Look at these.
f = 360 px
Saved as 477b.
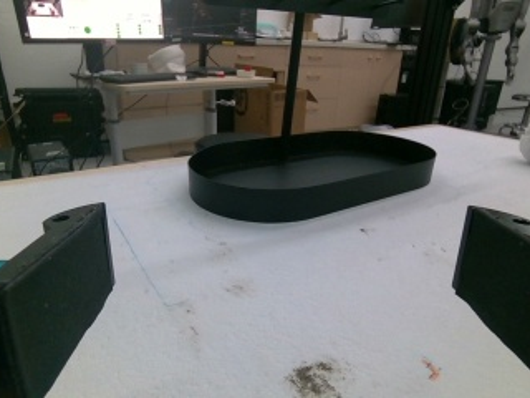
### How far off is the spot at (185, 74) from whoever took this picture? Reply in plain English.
It's about 168.7 centimeters away.

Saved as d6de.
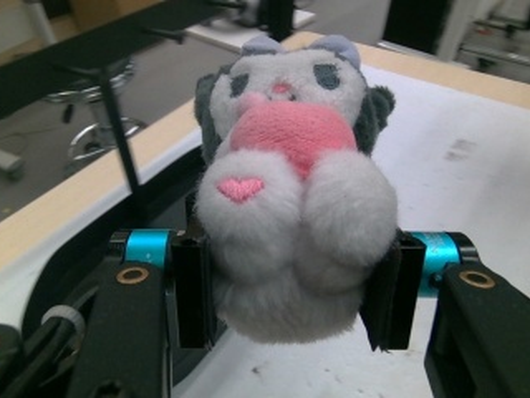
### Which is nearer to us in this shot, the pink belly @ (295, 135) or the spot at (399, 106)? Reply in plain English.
The pink belly @ (295, 135) is nearer the lens.

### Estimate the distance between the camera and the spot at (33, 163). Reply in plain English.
Maybe 144.8 centimeters.

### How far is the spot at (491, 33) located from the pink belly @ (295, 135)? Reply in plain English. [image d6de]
About 256.1 centimeters.

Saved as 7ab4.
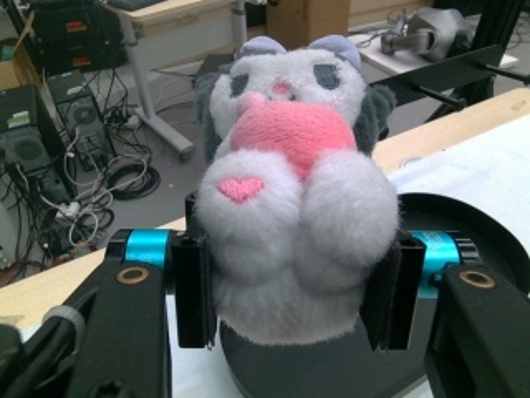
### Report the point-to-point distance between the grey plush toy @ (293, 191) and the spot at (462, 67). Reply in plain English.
~26.5 centimeters

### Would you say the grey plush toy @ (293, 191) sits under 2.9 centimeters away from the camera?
Nope

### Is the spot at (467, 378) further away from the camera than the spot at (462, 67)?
Nope

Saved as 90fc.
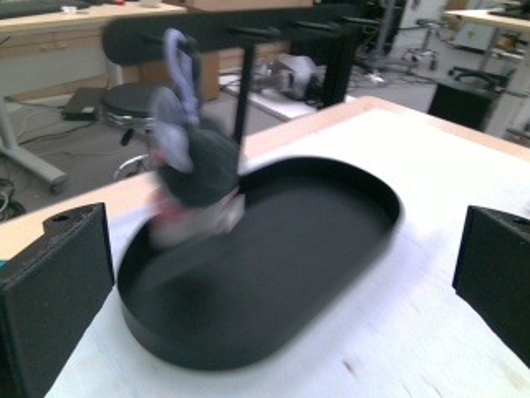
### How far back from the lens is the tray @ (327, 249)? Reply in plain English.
34.6 centimeters, roughly.

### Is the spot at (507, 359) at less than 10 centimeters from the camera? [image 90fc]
Nope

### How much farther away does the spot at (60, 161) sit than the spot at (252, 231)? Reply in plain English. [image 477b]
Approximately 120.0 centimeters.

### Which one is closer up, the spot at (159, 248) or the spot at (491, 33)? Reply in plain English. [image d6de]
the spot at (159, 248)

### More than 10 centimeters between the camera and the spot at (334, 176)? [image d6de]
Nope

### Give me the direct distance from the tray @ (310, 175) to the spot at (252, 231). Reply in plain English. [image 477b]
About 15.7 centimeters, straight-line.

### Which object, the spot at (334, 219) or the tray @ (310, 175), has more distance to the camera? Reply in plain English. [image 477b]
The tray @ (310, 175) is further.

